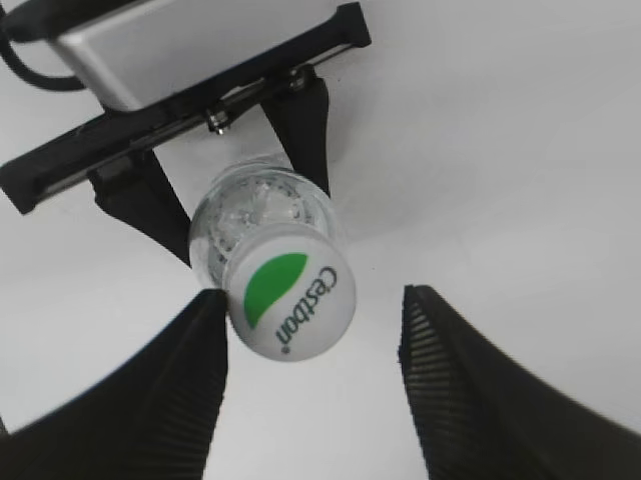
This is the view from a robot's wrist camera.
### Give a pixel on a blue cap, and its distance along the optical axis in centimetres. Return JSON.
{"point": null, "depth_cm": null}

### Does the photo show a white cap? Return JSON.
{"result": true}

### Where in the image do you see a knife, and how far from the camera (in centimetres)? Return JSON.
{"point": null, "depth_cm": null}

